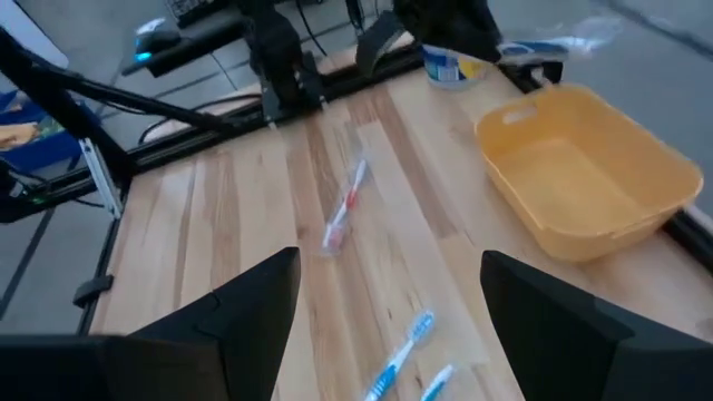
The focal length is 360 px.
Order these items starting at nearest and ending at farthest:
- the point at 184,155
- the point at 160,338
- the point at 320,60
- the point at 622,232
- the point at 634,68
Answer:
1. the point at 160,338
2. the point at 622,232
3. the point at 184,155
4. the point at 320,60
5. the point at 634,68

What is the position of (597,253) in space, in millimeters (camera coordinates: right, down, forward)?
(244, 51, 366)

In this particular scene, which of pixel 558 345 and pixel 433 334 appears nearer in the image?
pixel 558 345

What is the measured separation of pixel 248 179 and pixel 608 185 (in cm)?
52.3

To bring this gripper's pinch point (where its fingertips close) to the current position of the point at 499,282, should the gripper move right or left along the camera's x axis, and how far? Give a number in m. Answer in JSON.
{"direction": "right", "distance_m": 0.027}

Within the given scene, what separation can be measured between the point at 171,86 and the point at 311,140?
8.547ft

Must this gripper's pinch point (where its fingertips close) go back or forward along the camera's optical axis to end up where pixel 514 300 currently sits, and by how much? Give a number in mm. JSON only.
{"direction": "back", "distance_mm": 22}

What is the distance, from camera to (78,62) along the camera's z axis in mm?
3692

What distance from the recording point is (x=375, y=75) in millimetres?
693

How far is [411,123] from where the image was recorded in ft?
1.972

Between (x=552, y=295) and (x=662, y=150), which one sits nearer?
(x=552, y=295)

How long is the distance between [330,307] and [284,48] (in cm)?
43.3

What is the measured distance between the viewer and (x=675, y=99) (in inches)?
59.93

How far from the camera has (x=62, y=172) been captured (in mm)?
2753

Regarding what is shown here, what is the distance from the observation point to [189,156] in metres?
0.718

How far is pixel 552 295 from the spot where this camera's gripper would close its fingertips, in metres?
0.046

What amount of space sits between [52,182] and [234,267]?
541 millimetres

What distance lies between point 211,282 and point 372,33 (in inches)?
15.34

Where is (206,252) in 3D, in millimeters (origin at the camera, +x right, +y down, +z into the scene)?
(-226, 74, 543)

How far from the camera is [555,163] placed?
0.471 metres

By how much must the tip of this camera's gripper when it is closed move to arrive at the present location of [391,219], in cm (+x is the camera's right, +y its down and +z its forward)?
(3.6, 0.4, 38.0)

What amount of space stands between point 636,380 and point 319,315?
15.77 inches

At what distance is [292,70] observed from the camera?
0.656 metres

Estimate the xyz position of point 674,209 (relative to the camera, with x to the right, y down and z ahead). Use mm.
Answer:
(287, 6, 324)

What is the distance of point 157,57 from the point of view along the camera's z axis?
0.930 metres

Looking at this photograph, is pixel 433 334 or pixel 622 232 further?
pixel 433 334

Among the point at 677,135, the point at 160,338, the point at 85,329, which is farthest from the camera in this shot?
the point at 677,135
